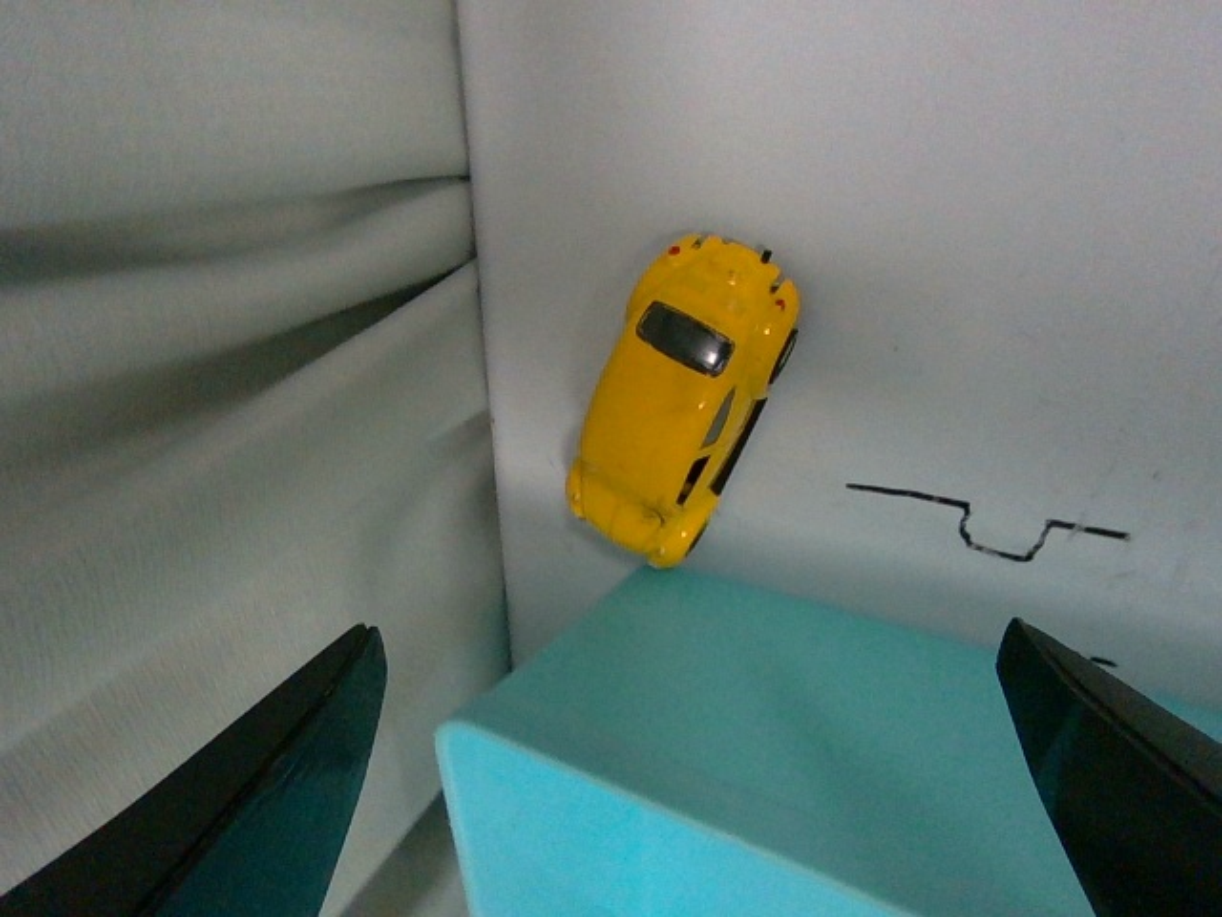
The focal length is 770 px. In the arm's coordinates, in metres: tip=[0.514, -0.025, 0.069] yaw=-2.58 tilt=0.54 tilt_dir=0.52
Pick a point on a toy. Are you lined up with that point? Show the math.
Toy: pixel (686, 396)
Spot straight below the gripper: (904, 343)
Gap right in the image ≈ -0.046 m
Gap up in the image ≈ -0.013 m
Image right, in the arm's axes = (cos(yaw), sin(yaw)) = (cos(-2.58), sin(-2.58)) = (-0.846, -0.533)
Image up, in the arm's axes = (-sin(yaw), cos(yaw)) = (0.533, -0.846)
Move = gap right × image right + gap up × image up = -0.046 × (-0.846, -0.533) + (-0.013) × (0.533, -0.846) = (0.032, 0.036) m
New position = tip + move = (0.514, -0.025) + (0.032, 0.036) = (0.546, 0.011) m
Distance to move = √(0.032² + 0.036²) = 0.048 m
Lined up (within 0.02 m)? 0.048 ≥ 0.02, so no
